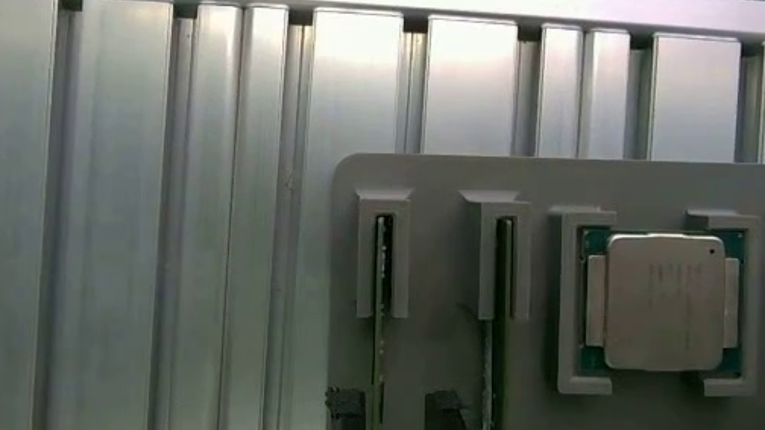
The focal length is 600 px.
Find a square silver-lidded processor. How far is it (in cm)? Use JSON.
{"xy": [665, 277], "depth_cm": 18.7}
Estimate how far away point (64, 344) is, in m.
0.20
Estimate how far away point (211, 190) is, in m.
0.21
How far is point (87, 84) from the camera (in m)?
0.20
